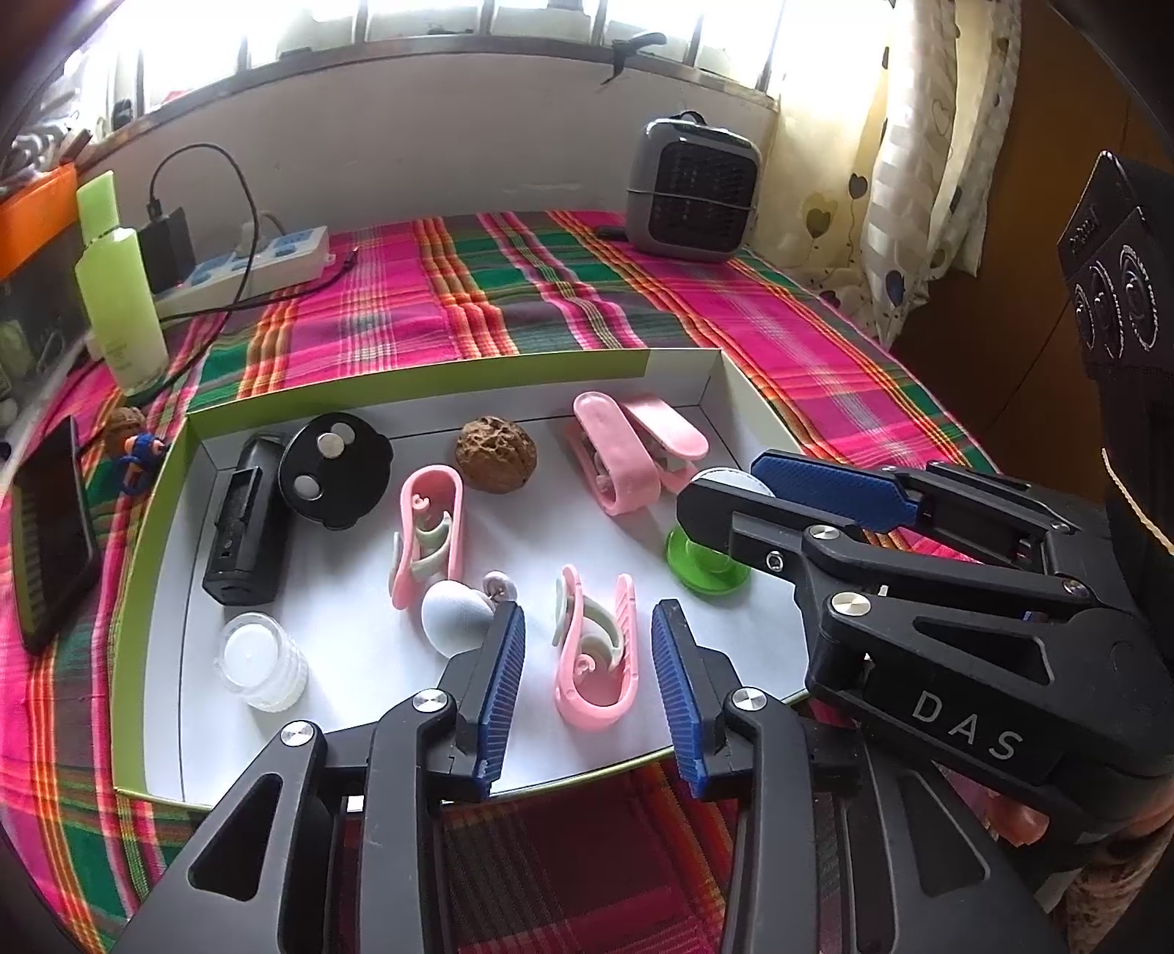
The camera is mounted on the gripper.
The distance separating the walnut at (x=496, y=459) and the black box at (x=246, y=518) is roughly 0.09 meters.
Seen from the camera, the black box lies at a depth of 0.12 meters.
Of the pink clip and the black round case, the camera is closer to the pink clip.
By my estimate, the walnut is 0.15 meters from the camera.
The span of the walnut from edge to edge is 0.03 meters.
